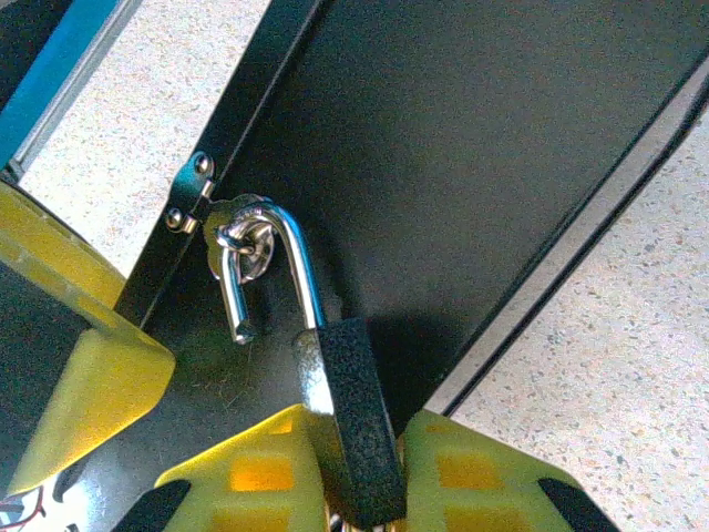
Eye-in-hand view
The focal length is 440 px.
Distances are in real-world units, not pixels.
(1) Estimate the distance that separates pixel 473,183 and pixel 253,173.
Solution: 5.8 centimetres
(2) Estimate, in the real 3D scene, the distance from the padlock at 343,377 to pixel 362,183.
Solution: 4.9 centimetres
